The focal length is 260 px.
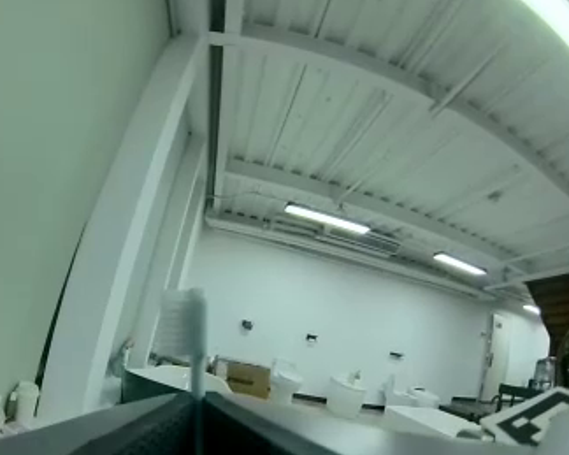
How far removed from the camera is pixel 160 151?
44.73 inches

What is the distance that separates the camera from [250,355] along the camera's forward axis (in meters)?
3.60

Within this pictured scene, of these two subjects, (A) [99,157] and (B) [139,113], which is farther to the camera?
(B) [139,113]

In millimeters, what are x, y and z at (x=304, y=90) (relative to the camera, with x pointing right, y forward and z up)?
(195, 2070, 1067)

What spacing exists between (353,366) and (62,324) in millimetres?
4253

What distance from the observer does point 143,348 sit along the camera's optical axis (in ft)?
5.15

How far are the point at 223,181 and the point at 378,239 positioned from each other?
239.1 cm

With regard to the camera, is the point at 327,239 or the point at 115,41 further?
the point at 327,239

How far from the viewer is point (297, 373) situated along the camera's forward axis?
372.2 cm

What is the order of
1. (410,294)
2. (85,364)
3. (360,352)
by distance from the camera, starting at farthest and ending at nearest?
(410,294) > (360,352) > (85,364)

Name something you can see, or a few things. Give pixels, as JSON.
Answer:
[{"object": "white toothbrush", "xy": [199, 341]}]

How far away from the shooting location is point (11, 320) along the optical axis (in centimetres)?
47.6

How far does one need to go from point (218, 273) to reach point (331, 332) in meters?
1.99

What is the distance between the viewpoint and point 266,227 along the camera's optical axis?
4.06m

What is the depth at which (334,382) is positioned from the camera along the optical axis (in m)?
3.56

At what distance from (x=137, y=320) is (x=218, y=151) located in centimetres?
176.8

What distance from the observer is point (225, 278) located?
3.81 m

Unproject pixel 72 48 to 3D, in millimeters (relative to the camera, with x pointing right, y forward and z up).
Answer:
(-555, 549, 562)
